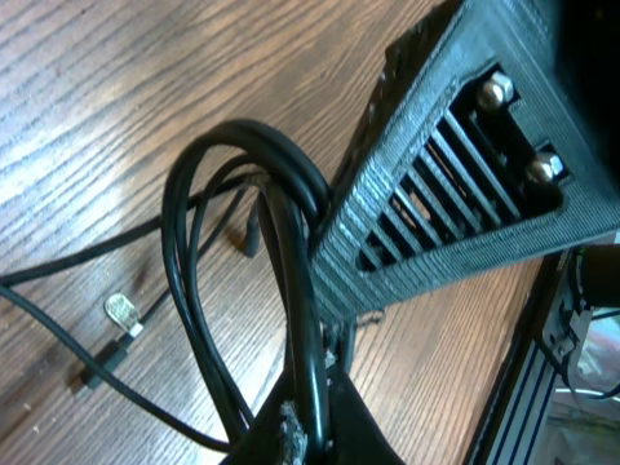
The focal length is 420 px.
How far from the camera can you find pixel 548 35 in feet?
0.272

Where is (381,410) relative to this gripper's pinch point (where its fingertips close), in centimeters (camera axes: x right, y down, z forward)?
(4.9, 9.1, 19.8)

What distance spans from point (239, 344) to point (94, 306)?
79mm

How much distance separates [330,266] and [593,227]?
0.204ft

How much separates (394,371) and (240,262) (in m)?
0.143

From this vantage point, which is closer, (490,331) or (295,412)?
(295,412)

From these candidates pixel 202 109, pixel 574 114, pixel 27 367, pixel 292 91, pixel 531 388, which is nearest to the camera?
pixel 574 114

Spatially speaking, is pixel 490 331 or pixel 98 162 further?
pixel 490 331

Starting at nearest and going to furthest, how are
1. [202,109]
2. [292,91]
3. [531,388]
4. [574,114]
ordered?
[574,114], [202,109], [292,91], [531,388]

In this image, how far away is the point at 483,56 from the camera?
0.084m

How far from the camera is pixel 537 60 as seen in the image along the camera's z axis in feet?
0.276

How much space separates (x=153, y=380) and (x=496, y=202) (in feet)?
0.616

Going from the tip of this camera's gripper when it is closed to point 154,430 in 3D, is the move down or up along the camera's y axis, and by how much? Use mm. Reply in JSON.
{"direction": "down", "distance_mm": 66}

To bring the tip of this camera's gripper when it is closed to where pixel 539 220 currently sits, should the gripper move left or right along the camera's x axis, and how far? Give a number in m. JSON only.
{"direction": "right", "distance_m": 0.051}

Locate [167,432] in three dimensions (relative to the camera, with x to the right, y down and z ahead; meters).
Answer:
(-0.073, 0.102, 0.214)

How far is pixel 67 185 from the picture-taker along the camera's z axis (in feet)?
0.659

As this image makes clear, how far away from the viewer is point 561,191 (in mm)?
93

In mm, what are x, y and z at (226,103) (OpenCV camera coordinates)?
(-49, -76, 250)

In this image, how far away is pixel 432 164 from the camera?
0.303 feet

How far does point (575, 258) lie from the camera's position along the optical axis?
403 millimetres

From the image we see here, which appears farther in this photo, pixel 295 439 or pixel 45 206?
pixel 45 206

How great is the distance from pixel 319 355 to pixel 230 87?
212 mm

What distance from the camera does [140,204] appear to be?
21.8 centimetres

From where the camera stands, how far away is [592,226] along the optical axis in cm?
9.5

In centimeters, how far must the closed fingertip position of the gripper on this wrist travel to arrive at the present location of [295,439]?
3.4

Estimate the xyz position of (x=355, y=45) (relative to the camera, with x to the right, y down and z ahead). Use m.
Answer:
(0.034, -0.140, 0.313)
